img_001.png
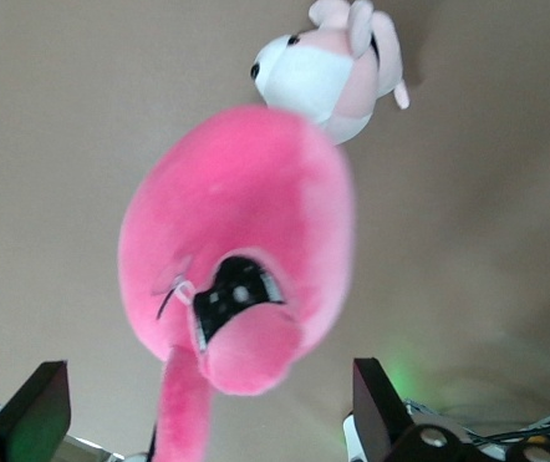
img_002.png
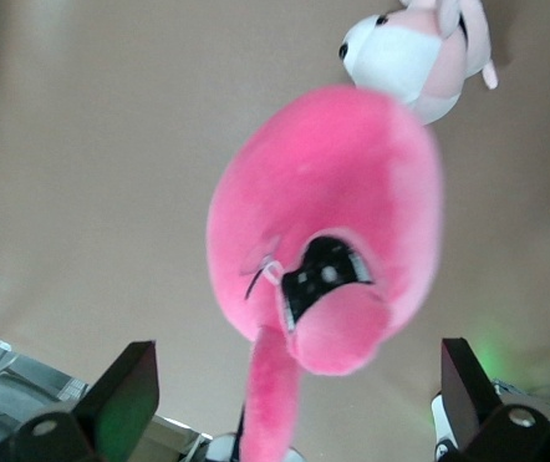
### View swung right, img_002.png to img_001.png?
Yes

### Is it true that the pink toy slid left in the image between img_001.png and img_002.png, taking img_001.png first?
No

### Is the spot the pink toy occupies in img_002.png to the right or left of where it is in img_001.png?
Right

